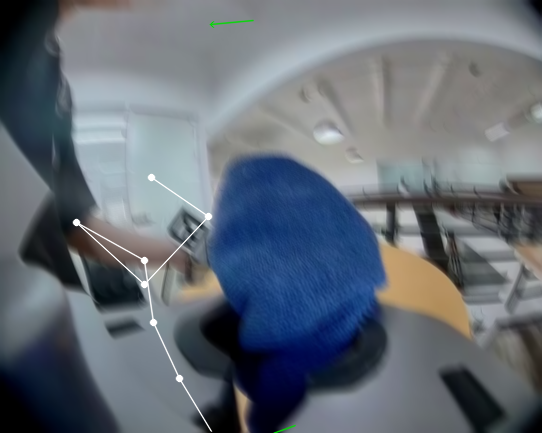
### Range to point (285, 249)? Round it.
It's about 7 centimetres away.

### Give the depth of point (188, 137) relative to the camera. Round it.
The depth is 168 centimetres.

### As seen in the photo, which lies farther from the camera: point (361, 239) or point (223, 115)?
That's point (223, 115).

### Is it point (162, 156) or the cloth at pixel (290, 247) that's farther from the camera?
Point (162, 156) is farther.

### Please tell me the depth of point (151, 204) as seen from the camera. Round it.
The camera is 143 centimetres from point (151, 204).

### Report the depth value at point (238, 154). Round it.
Looks like 448 centimetres.

